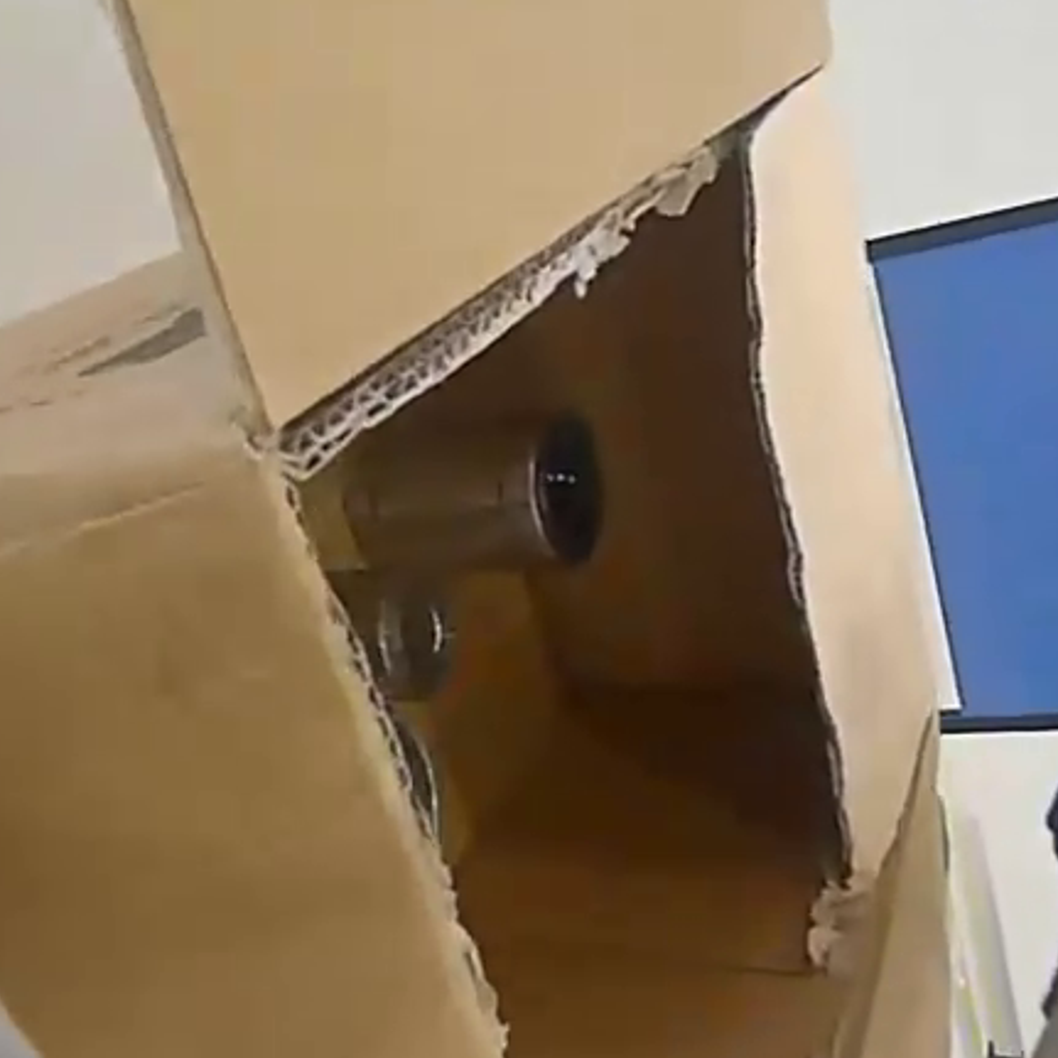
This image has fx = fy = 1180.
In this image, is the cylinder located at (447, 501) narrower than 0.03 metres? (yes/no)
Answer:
No.
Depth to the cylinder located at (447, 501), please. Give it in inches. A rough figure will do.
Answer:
Roughly 14 inches.
